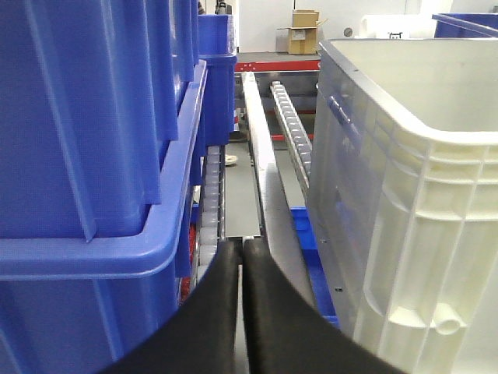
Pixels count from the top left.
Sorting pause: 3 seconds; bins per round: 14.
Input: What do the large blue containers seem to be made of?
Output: Hard plastic
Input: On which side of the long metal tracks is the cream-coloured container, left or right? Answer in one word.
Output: Right
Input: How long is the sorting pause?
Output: The sorting pause is 3 seconds.
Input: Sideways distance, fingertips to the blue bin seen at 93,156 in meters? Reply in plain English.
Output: Looks like 0.072 meters left.
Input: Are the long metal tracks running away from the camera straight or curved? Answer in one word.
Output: Straight
